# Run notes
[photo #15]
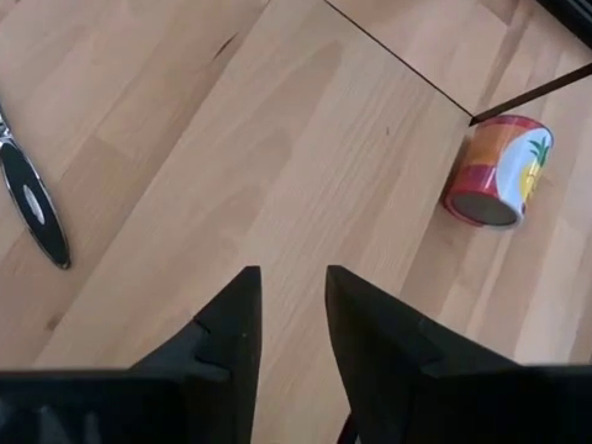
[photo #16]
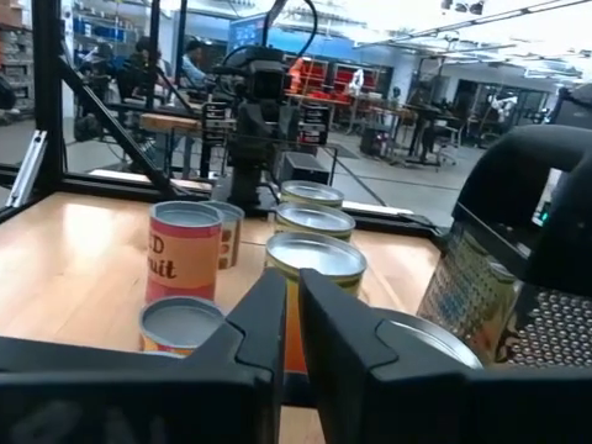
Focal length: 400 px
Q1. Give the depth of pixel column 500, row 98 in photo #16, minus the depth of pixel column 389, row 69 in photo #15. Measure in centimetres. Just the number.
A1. 503.8

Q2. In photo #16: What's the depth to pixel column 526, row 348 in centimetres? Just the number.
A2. 21.5

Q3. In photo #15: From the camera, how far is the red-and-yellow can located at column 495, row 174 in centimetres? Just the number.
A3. 34.9

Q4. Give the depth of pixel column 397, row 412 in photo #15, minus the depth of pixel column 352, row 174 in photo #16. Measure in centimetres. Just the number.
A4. -476.1

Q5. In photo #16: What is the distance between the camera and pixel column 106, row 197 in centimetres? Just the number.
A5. 71.4

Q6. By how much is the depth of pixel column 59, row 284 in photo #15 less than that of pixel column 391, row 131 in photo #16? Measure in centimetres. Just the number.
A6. 561.1

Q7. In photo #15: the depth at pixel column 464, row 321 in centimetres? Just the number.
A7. 38.6

